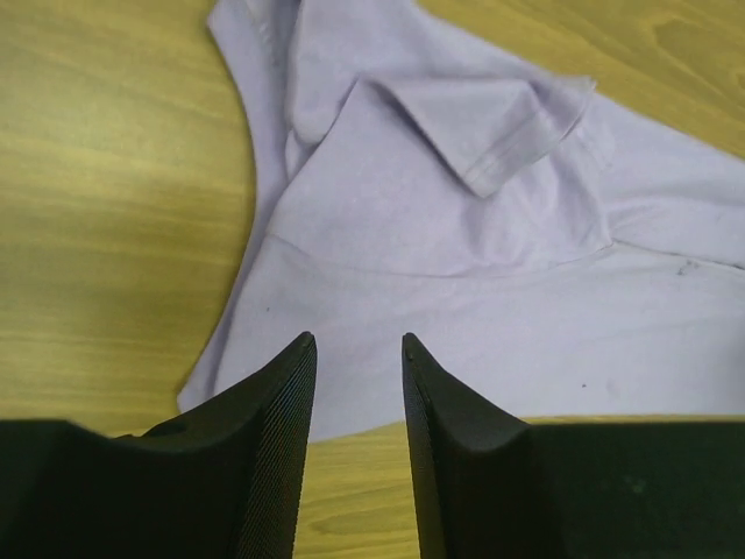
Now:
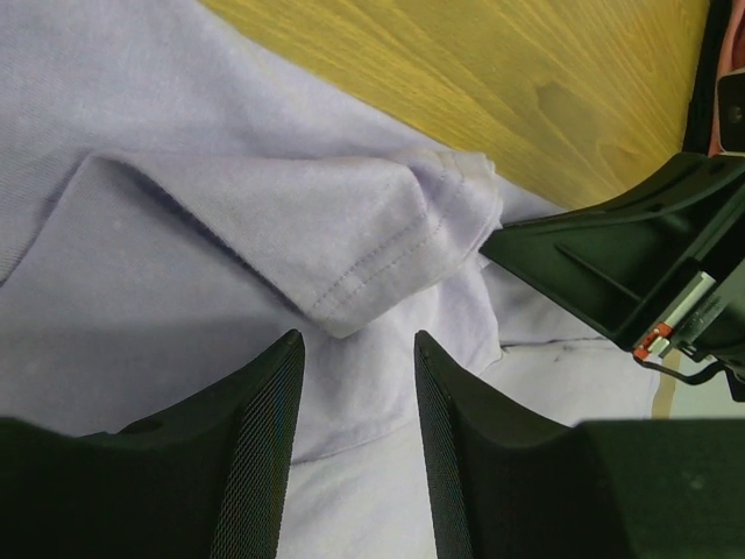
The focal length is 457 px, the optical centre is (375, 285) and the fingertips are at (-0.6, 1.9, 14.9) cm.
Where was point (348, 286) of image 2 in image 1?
[487, 160]
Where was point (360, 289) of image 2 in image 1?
[495, 162]
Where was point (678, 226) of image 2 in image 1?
out of view
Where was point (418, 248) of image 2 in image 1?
[532, 133]
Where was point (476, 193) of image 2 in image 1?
[570, 94]
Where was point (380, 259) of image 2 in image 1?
[507, 141]
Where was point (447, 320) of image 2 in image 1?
[563, 207]
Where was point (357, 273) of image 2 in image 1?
[493, 151]
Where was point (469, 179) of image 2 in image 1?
[566, 86]
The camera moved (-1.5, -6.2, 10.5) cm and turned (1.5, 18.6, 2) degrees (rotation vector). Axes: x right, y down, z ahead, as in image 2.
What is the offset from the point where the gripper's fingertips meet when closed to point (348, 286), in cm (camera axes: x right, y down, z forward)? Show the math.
Same point in image 1: (487, 160)
Lens distortion: small
Corrected for the turn = (487, 160) rotated by (-1.5, -18.6, -2) degrees = (332, 175)
Disparity in y = 175 - 286 = -111 px
Pixels from centre = 175 - 285 = -110 px
Depth = (focal length * move down - pixels from centre * move ahead) / disparity = (457 * (-6.2) - (-110) * 10.5) / (-111) = (-2833.4 - (-1155)) / (-111) = -1678.4 / (-111) = 15.1 cm
Right of the camera = (x - centre x) * depth / focal length = (348 - 375) * 15.1 / 457 = -0.9 cm
Down from the camera = (y - centre y) * depth / focal length = (286 - 285) * 15.1 / 457 = 0.0 cm
Offset = (right, down, depth) - fingertips = (-0.9, 0.0, 15.1) - (-0.6, 1.9, 14.9) = (-0.3, -1.9, 0.2) cm
Would the fingertips close on that exact spot? maybe
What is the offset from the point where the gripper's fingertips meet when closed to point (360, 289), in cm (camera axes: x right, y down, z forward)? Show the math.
Same point in image 1: (495, 162)
Lens distortion: small
Corrected for the turn = (495, 162) rotated by (-1.5, -18.6, -2) degrees = (340, 177)
Disparity in y = 177 - 289 = -112 px
Pixels from centre = 177 - 285 = -108 px
Depth = (focal length * move down - pixels from centre * move ahead) / disparity = (457 * (-6.2) - (-108) * 10.5) / (-112) = (-2833.4 - (-1134)) / (-112) = -1699.4 / (-112) = 15.2 cm
Right of the camera = (x - centre x) * depth / focal length = (360 - 375) * 15.2 / 457 = -0.5 cm
Down from the camera = (y - centre y) * depth / focal length = (289 - 285) * 15.2 / 457 = 0.1 cm
Offset = (right, down, depth) - fingertips = (-0.5, 0.1, 15.2) - (-0.6, 1.9, 14.9) = (0.1, -1.8, 0.3) cm
Would the fingertips close on that exact spot? no
